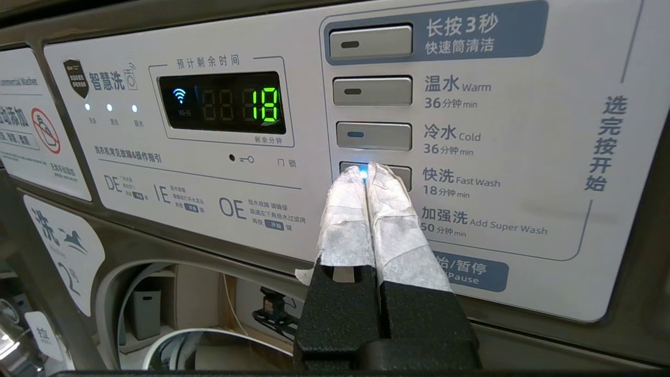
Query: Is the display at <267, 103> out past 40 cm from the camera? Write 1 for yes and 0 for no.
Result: 0
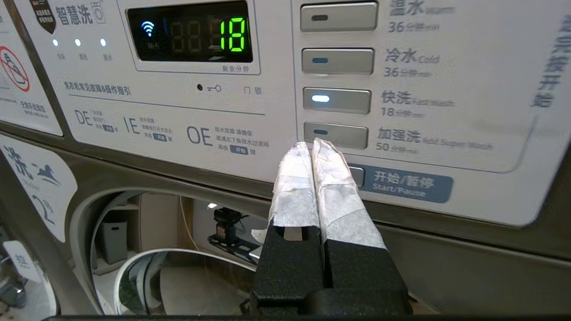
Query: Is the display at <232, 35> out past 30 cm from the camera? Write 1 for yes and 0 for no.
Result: 0
